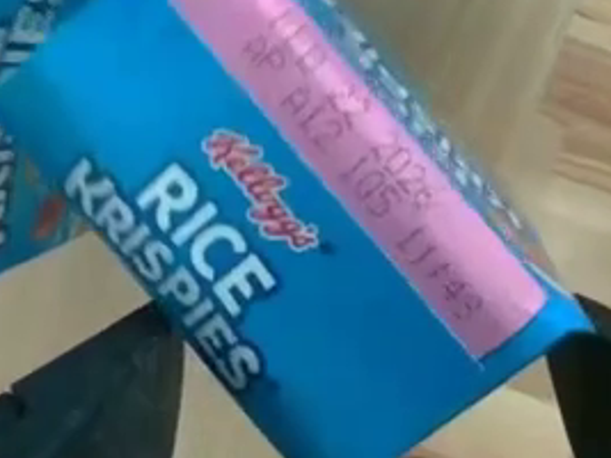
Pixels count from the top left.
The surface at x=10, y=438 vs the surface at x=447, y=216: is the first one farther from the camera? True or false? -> False
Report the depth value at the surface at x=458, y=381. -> Close to 8.7 centimeters.
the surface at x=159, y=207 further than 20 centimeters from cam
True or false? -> False
